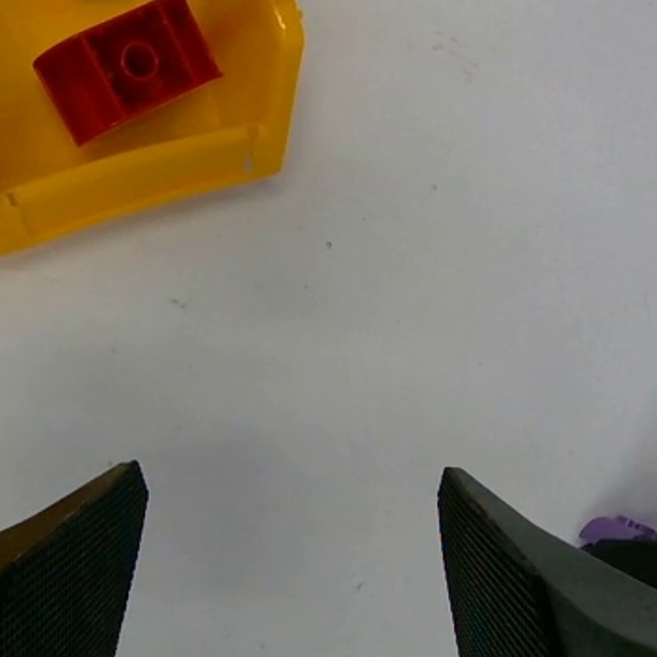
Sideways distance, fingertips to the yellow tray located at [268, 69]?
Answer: Left by 0.6in.
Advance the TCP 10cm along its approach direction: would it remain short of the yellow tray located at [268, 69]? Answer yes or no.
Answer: Yes.
